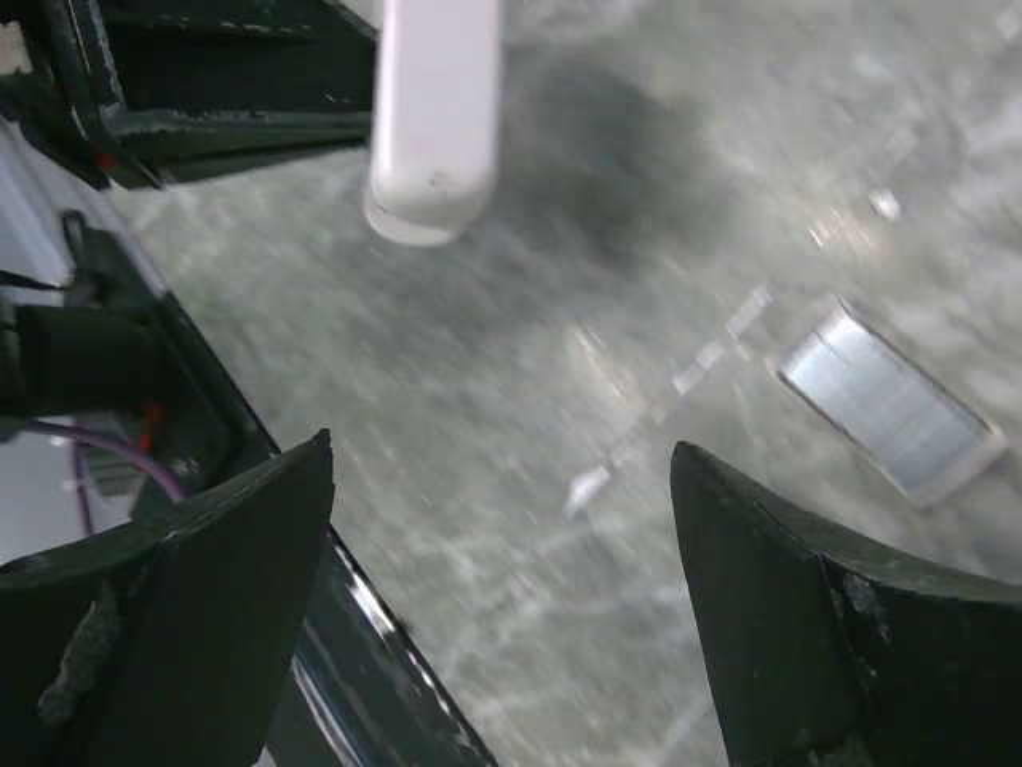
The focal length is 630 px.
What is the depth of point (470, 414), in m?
0.270
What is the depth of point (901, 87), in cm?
18.9
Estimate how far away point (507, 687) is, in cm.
26.1
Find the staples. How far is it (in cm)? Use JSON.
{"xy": [887, 401], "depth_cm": 19.1}
